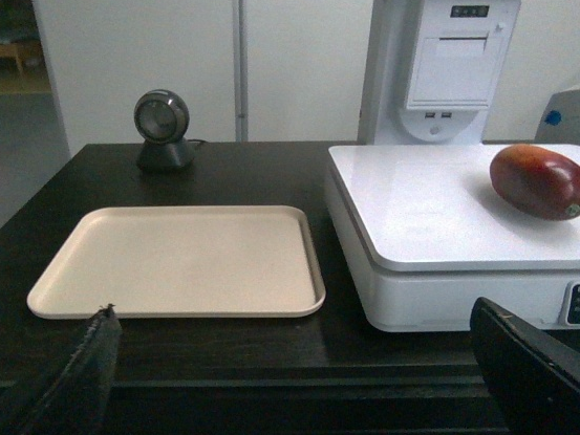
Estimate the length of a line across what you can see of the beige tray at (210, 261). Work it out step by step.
Actual span: about 30.2 cm
Edges: (50, 263), (315, 260)
Apparent span = sqrt((315 - 50)^2 + (263 - 260)^2) = 265 px
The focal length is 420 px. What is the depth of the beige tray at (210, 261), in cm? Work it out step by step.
Distance = focal length * actual span / apparent span = 420 * 30.2 / 265 = 47.9 cm
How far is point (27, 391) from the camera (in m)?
0.072
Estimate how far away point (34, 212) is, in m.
0.611
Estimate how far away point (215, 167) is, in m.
0.752
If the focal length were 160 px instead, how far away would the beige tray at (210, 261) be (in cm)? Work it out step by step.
Distance = focal length * actual span / apparent span = 160 * 30.2 / 265 = 18.2 cm
